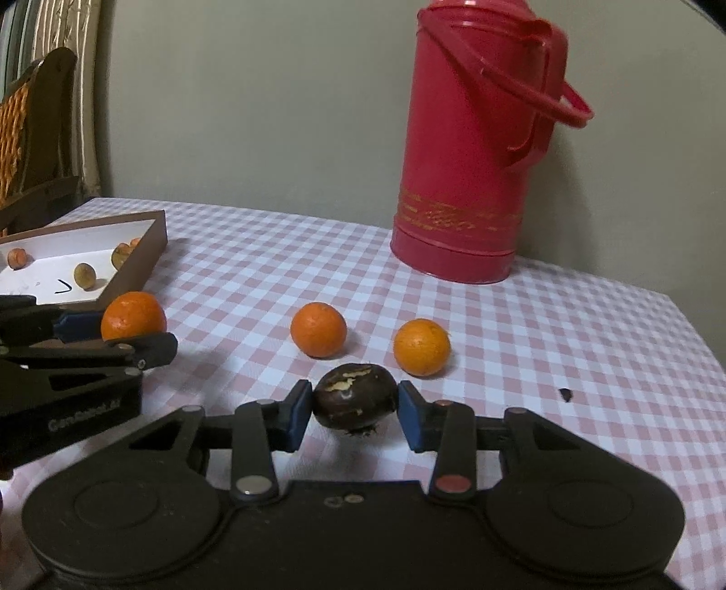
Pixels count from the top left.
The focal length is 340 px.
If this photo were flipped top-to-bottom, would the dark fruit near x=351, y=396 be to the right or left of the tall red flask? Answer: left
Would a stick that only spans the distance from the camera to the dark fruit near x=351, y=396 be long enough to touch the tall red flask from the camera? Answer: no
Suppose the tall red flask is pushed on its right side, camera view. Does it slide toward the small orange fruit near x=318, y=330? Answer: yes
Suppose a coordinate system puts the small orange fruit near x=318, y=330 at a higher x than the brown nut near x=84, y=273. Toward which image side, right or left, does x increase? Answer: right
Should the photographer's focus distance for the dark fruit near x=351, y=396 be set farther or nearer compared with that for the brown nut near x=84, y=273? Answer: nearer
When adding a border on one side to centre the brown nut near x=84, y=273, which side is left without a border, left or right? Answer: right
